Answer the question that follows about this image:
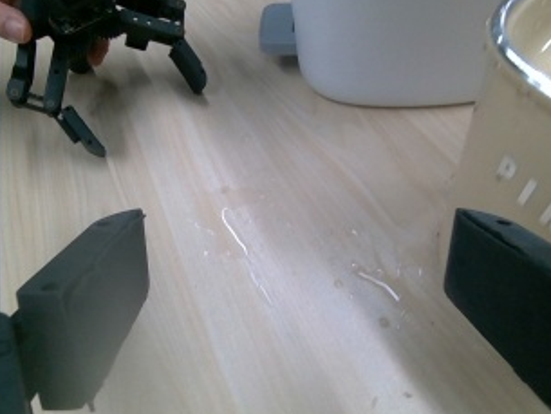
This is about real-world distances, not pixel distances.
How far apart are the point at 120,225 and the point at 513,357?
0.281 ft

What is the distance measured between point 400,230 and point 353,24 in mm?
130

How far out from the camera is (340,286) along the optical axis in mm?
213

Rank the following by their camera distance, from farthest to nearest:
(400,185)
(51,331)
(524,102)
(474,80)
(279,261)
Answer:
(474,80)
(400,185)
(279,261)
(524,102)
(51,331)

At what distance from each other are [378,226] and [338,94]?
0.11m

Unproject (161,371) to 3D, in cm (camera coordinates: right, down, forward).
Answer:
(-5.7, 8.2, 19.4)

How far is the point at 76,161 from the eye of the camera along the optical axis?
290 mm

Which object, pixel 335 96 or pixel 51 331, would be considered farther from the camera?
pixel 335 96

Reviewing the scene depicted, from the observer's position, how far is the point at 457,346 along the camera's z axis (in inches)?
7.46

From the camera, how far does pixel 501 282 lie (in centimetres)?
8.1

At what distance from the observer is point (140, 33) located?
29.5cm

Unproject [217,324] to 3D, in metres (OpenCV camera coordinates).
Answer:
(-0.031, 0.062, 0.206)

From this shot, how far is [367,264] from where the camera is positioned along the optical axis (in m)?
0.22

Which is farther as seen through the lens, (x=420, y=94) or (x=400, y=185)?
(x=420, y=94)

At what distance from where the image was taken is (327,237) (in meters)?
0.23

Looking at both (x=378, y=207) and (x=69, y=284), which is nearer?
(x=69, y=284)

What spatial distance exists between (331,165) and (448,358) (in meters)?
0.13

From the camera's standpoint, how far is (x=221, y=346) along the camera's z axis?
0.653 ft

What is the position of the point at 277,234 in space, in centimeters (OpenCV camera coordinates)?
(0.1, 1.6, 23.6)

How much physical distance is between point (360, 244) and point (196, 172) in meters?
0.12

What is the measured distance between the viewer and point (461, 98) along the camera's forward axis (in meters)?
0.28

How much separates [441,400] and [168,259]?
15.8cm

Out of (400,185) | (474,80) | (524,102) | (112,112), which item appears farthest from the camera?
(112,112)
